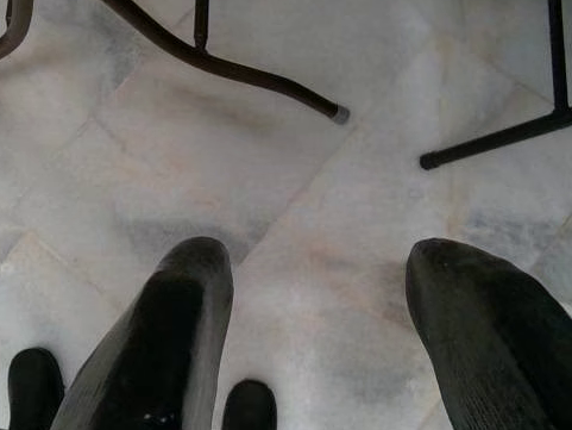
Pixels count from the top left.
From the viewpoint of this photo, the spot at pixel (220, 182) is 70.5 centimetres away.
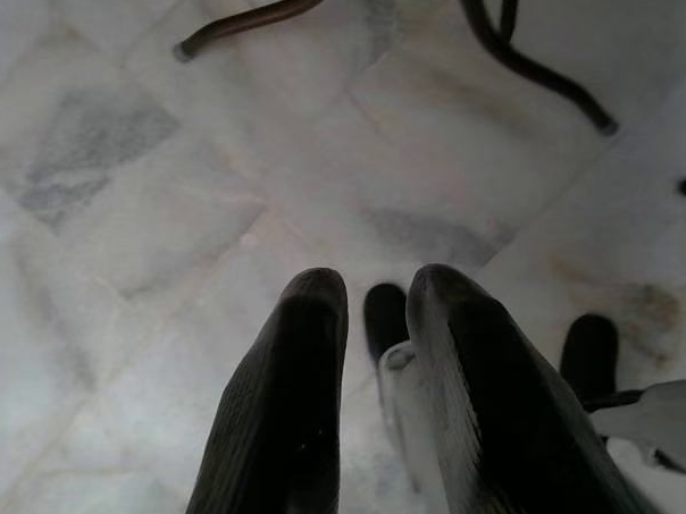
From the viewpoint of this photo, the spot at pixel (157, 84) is 69.8 centimetres away.
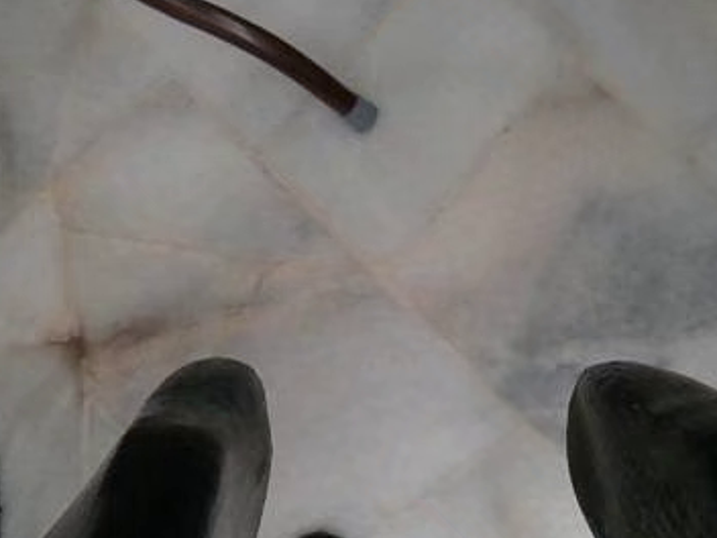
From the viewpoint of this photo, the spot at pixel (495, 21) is 74.9 centimetres away.
